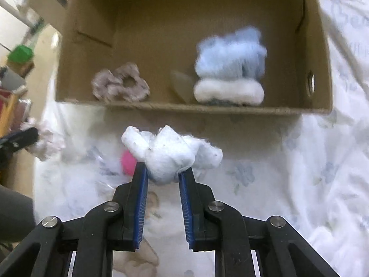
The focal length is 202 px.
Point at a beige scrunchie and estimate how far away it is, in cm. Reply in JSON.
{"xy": [119, 85], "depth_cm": 27.4}
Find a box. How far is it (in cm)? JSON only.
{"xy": [198, 108], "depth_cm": 15.1}
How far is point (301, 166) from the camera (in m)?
0.169
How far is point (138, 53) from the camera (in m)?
0.291
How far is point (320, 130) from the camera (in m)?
0.172
